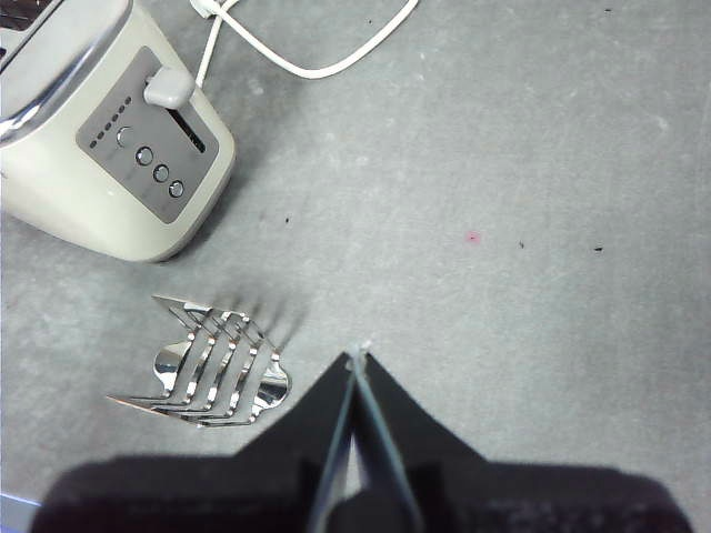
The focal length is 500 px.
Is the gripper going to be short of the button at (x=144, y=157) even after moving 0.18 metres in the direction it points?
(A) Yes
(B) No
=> A
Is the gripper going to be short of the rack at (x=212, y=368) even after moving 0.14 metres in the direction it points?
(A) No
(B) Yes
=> B
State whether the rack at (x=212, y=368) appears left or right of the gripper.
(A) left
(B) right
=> A
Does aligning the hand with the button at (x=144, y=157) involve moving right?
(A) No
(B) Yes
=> A
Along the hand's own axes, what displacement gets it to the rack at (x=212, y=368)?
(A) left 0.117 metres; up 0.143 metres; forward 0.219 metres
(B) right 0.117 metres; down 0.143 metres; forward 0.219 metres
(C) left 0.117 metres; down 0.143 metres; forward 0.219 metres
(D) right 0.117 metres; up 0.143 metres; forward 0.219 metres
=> C
